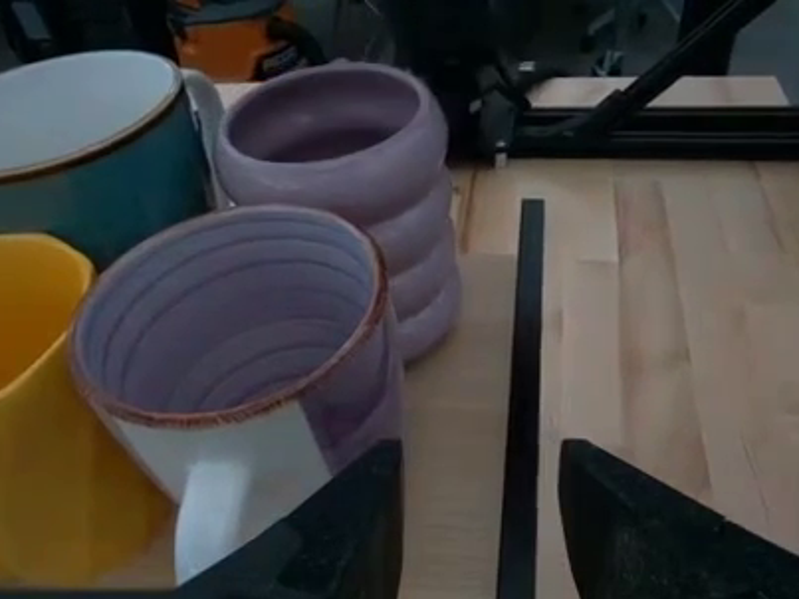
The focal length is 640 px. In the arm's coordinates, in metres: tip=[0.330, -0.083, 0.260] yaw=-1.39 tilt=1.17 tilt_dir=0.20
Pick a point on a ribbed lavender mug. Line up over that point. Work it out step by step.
Ribbed lavender mug: pixel (236, 359)
Where the gripper would land: below the image
Offset right in the image ≈ -0.083 m
Offset up in the image ≈ 0.098 m
Image right, in the arm's axes = (cos(yaw), sin(yaw)) = (cos(-1.39), sin(-1.39)) = (0.180, -0.984)
Image up, in the arm's axes = (-sin(yaw), cos(yaw)) = (0.984, 0.180)
Move = offset right × image right + offset up × image up = -0.083 × (0.180, -0.984) + 0.098 × (0.984, 0.180) = (0.081, 0.099) m
New position = tip + move = (0.330, -0.083) + (0.081, 0.099) = (0.411, 0.016) m
Length of the move = √(0.081² + 0.099²) = 0.128 m
Already lined up (within 0.02 m)? 0.128 ≥ 0.02, so no
